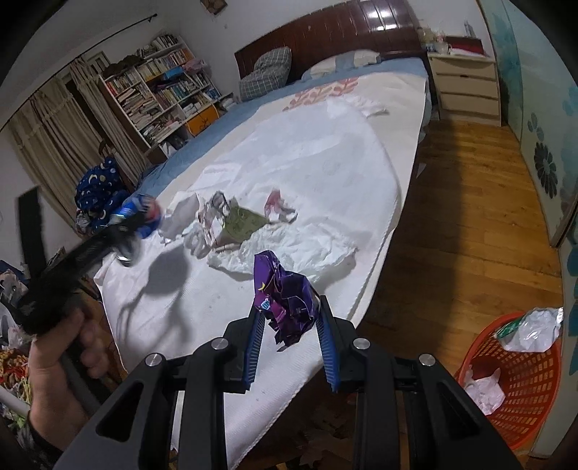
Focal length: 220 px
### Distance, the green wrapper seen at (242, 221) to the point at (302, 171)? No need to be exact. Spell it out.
Twelve centimetres.

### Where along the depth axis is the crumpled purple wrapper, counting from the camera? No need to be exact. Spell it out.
Ten centimetres.

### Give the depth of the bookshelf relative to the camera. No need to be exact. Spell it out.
One hundred sixty-six centimetres.

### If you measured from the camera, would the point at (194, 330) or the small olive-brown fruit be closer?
Can't see any small olive-brown fruit.

